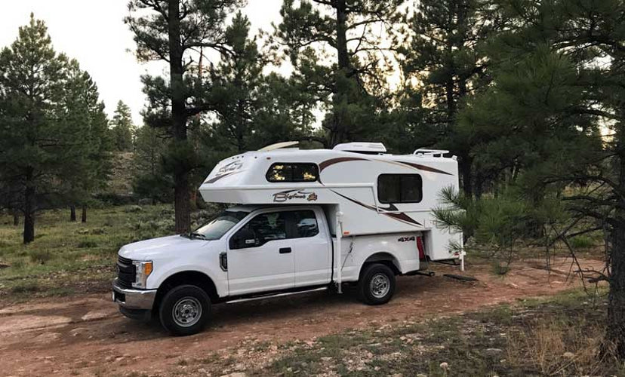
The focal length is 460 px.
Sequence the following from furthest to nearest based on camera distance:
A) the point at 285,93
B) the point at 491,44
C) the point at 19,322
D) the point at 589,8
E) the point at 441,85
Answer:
1. the point at 441,85
2. the point at 285,93
3. the point at 19,322
4. the point at 491,44
5. the point at 589,8

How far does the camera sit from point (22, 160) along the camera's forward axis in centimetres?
2155

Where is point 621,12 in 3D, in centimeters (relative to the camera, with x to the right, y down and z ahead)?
(250, -143, 372)

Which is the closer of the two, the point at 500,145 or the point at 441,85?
the point at 500,145

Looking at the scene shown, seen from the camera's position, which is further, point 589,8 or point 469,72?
point 469,72

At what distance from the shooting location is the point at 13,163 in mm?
21781

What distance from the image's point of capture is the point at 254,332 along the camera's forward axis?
6.80 m

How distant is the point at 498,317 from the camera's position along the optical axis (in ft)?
22.2

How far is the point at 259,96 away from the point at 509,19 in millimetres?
10078

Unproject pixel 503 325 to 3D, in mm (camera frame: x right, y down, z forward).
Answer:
(2603, 1871, 6289)

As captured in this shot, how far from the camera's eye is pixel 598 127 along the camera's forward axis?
442cm

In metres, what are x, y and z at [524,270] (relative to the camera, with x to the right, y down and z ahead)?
(5.06, 1.96, 11.01)

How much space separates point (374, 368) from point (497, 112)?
2.82 metres

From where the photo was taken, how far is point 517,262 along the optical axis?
12.0m

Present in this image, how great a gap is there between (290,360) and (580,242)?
40.9ft

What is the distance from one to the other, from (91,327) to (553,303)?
7458 mm

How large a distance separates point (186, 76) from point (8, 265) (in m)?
8.33

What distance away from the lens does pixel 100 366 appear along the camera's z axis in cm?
554

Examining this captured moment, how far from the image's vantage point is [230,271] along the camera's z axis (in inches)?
282

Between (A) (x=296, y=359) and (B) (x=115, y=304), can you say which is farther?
(B) (x=115, y=304)

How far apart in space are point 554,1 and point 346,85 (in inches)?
424

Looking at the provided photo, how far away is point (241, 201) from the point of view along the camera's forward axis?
7371mm

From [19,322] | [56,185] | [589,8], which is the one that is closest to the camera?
[589,8]
